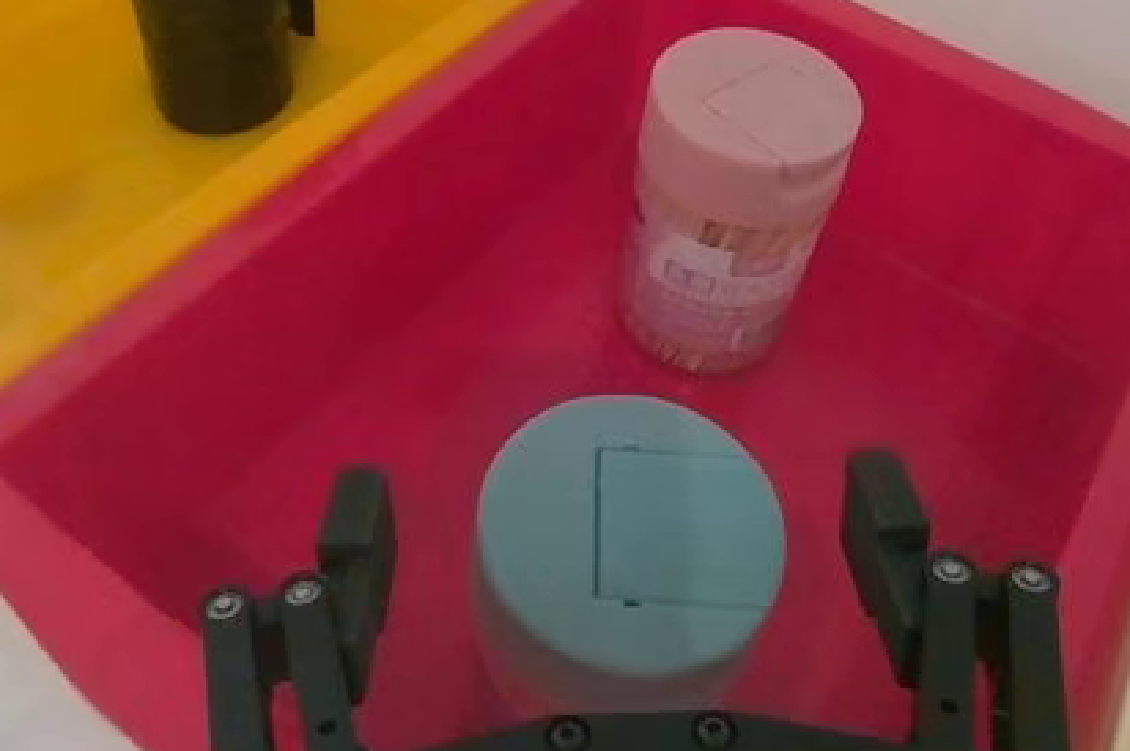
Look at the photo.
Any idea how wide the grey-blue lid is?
Roughly 4.7 cm.
